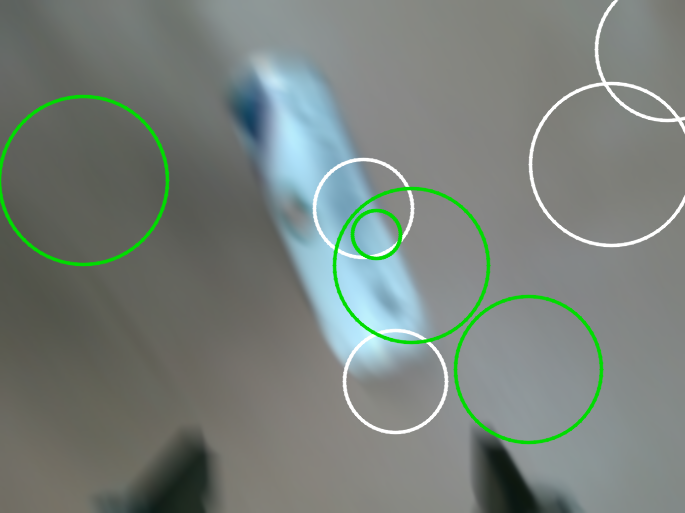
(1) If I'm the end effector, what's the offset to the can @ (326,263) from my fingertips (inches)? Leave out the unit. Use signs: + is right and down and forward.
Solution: -0.9, -2.1, +6.7
